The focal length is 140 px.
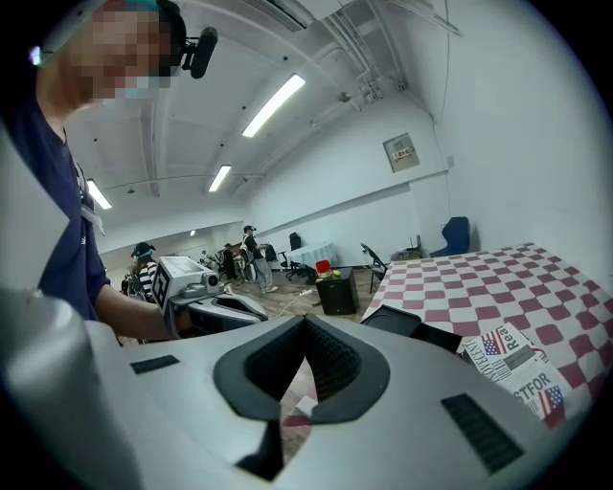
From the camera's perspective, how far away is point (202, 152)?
8.184 ft

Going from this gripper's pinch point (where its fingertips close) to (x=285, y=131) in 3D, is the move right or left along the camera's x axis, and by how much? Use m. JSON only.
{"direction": "left", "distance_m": 0.435}

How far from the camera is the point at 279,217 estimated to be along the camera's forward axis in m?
4.092

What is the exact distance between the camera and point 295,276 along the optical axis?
387.1 cm

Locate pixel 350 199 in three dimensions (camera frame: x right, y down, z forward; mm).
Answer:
(845, -868, 2690)

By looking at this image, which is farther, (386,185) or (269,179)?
(269,179)

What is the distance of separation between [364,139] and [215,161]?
3.402m

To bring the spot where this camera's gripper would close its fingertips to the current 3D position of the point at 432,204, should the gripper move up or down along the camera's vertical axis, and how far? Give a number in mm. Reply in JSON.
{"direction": "up", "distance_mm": 676}

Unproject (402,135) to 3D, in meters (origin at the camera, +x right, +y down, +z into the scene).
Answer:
(1.545, -1.751, 1.748)

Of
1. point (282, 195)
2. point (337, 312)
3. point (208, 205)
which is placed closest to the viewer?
point (337, 312)

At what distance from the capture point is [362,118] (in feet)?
6.635

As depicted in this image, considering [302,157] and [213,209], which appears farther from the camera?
[213,209]

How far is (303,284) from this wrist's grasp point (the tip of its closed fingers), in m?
3.136

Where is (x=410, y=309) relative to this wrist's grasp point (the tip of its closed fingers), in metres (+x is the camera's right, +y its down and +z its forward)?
(0.391, 0.190, 0.336)

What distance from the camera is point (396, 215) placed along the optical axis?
2.284 meters

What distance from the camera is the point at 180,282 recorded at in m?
0.160

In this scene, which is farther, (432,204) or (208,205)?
(208,205)

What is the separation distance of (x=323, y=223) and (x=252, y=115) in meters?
2.634

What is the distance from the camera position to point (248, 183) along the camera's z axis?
14.092 feet

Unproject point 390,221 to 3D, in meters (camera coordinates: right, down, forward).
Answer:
(1.503, -0.404, 2.378)

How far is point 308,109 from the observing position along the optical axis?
2.108 m

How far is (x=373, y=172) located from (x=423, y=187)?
88.2 centimetres

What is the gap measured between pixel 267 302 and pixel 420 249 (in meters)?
2.986

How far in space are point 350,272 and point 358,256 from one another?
1346 mm

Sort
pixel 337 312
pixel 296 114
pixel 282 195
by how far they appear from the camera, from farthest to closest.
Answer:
pixel 282 195, pixel 296 114, pixel 337 312

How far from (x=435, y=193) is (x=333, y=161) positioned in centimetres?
191.5

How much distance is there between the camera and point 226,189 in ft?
14.771
